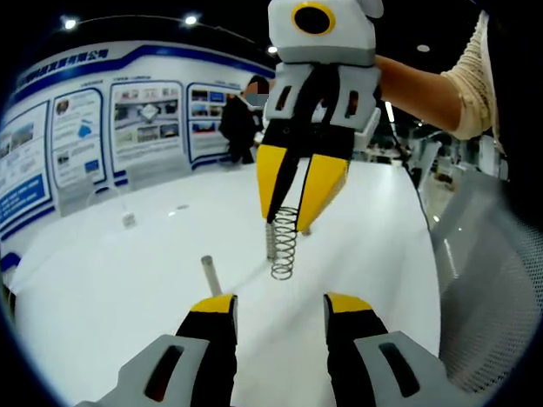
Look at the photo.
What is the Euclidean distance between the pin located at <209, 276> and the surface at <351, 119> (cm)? 17.8
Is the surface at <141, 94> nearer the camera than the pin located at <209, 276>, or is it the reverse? pin located at <209, 276>
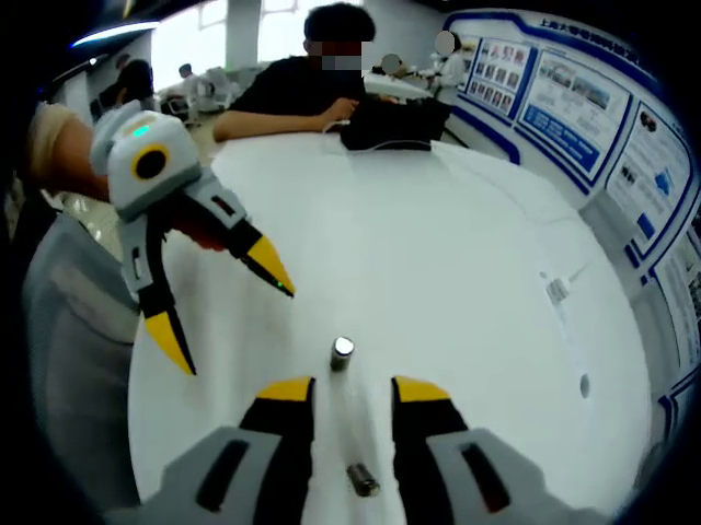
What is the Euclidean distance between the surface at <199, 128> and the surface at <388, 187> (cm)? 364.2
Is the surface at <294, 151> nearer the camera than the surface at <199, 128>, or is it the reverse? surface at <294, 151>
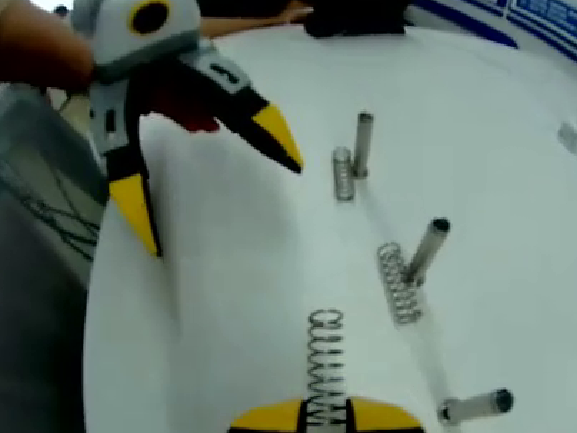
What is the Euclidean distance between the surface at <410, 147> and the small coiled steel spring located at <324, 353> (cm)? 21.4
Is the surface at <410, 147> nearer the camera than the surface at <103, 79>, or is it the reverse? surface at <103, 79>
